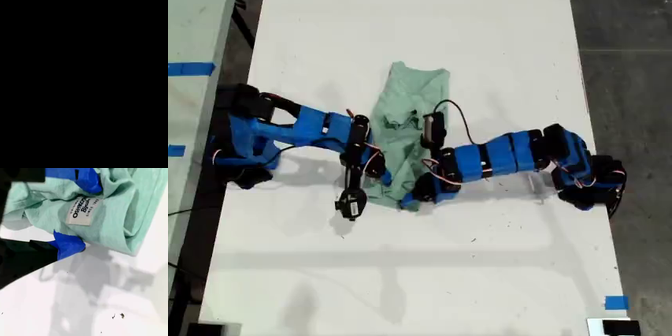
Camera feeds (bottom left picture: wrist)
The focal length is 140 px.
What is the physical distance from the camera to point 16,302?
0.180m

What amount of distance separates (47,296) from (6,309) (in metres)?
0.106

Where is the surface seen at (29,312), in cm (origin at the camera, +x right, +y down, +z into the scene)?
(-6.2, 6.9, 15.8)

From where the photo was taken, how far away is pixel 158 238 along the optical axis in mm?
73

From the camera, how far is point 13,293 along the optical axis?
187mm

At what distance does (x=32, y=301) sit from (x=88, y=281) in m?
0.086

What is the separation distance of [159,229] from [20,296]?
0.560 ft

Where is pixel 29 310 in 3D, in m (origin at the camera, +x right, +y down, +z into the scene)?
(-0.063, 0.068, 0.160)

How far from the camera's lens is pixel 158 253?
0.073 meters

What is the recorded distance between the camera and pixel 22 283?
0.171 metres

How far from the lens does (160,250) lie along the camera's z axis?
73mm

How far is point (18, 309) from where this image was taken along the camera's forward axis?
17.7 centimetres

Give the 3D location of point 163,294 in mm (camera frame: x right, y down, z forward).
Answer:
(43, 23, 72)

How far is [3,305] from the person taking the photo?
0.680 ft

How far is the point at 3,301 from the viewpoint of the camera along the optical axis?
0.683ft

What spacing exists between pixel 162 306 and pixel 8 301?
198 millimetres
